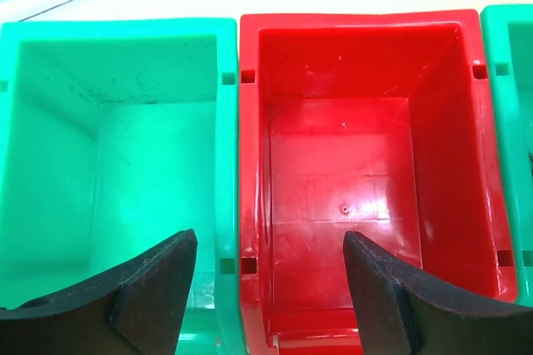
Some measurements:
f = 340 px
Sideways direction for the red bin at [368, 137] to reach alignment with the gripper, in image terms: left.
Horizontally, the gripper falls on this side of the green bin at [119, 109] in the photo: right
